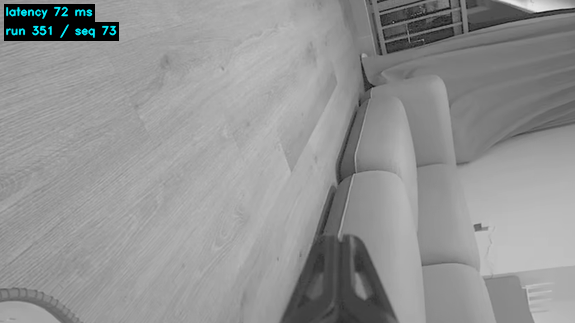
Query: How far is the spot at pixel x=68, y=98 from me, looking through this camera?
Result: 66 cm, roughly.
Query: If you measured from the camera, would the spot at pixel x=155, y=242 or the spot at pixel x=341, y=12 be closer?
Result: The spot at pixel x=155, y=242 is closer to the camera.
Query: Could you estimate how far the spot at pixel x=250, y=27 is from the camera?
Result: Depth: 136 cm.
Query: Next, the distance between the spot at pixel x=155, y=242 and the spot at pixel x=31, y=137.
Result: Around 27 cm.
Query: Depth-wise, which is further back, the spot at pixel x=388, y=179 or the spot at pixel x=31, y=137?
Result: It's the spot at pixel x=388, y=179.
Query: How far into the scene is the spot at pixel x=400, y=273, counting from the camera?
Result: The spot at pixel x=400, y=273 sits about 123 cm away.
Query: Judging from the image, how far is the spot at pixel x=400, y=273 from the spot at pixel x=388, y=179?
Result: Somewhere around 62 cm.
